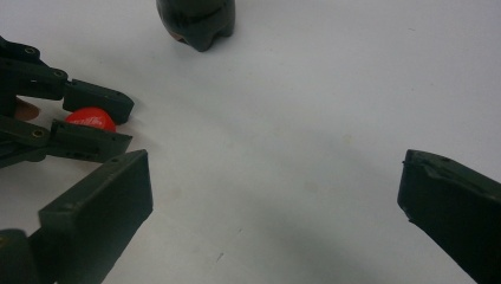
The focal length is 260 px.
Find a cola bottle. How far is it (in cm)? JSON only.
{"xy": [197, 20], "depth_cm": 18.9}
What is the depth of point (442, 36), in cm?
20.2
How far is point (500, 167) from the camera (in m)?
0.155
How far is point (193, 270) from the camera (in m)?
0.146
